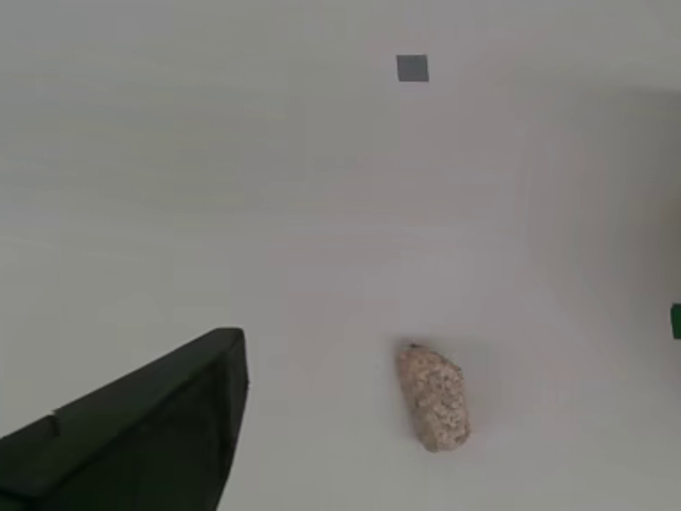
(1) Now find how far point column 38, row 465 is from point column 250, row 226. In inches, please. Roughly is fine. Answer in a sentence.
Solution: As the crow flies, point column 250, row 226 to point column 38, row 465 is 15 in.
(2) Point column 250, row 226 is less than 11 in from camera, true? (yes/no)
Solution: No
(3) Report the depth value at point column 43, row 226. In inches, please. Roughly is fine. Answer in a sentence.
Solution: In this image, the depth of point column 43, row 226 is roughly 17 in.
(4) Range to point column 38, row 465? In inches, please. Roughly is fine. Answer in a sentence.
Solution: From the look of it, point column 38, row 465 is 3 in from the camera.
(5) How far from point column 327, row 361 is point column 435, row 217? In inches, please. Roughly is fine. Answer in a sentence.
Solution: The distance separating point column 435, row 217 and point column 327, row 361 is roughly 5 in.
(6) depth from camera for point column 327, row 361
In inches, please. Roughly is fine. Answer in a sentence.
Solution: From the look of it, point column 327, row 361 is 17 in from the camera.
